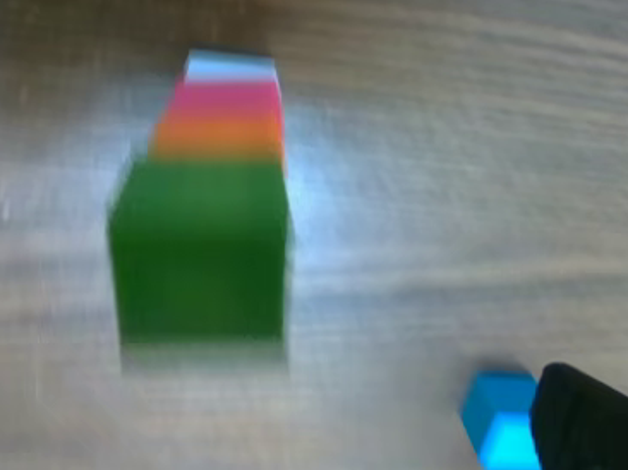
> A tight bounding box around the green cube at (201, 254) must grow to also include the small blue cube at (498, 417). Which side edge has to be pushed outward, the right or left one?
Right.
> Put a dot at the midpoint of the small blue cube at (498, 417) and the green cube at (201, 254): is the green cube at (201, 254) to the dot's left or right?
Left.
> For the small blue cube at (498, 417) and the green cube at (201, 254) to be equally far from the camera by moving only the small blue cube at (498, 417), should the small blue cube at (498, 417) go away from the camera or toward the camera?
Toward the camera.
